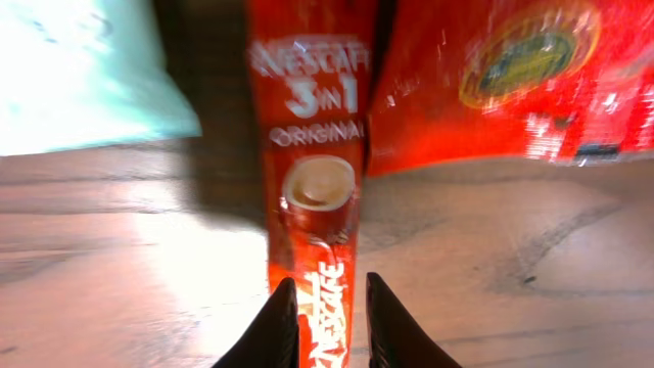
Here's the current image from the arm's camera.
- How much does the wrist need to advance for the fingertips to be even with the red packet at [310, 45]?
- 0.7 centimeters.
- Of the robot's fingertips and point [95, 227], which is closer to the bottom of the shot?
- The robot's fingertips.
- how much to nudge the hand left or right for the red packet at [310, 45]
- 0.3 centimeters to the left.
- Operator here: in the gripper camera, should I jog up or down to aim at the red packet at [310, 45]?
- Up.
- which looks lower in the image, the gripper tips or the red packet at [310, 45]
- The gripper tips.
